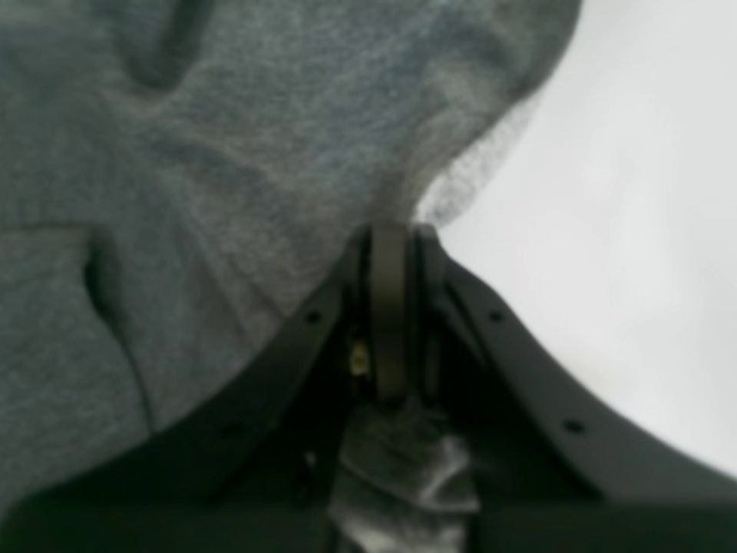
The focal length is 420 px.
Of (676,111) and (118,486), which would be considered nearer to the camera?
(118,486)

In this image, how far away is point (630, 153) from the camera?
4.96 inches

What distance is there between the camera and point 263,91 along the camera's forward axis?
13.0 cm

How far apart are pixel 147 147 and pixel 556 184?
12.9 centimetres

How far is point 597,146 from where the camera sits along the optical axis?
128mm

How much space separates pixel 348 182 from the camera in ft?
0.418

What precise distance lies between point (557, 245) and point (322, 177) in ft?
0.253

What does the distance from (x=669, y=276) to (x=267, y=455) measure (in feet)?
0.423

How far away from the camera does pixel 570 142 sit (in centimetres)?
13.1

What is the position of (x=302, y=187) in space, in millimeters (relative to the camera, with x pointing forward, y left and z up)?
(129, 19, 27)

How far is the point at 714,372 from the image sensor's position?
12.1cm

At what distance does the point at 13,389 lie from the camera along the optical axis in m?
0.140

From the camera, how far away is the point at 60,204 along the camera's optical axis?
0.141 meters

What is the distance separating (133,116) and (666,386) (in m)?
0.187

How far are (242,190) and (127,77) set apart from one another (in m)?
0.053

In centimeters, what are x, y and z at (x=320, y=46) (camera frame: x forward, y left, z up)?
(12.8, 1.4, 6.9)

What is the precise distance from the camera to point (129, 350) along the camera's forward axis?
0.141m

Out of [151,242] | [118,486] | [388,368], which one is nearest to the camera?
[118,486]

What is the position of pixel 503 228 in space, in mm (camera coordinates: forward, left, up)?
(134, -44, 16)

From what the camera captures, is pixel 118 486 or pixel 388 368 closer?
pixel 118 486

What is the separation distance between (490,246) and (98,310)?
0.127m

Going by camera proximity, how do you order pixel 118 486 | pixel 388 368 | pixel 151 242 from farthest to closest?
pixel 151 242
pixel 388 368
pixel 118 486

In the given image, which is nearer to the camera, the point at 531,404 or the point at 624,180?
the point at 531,404
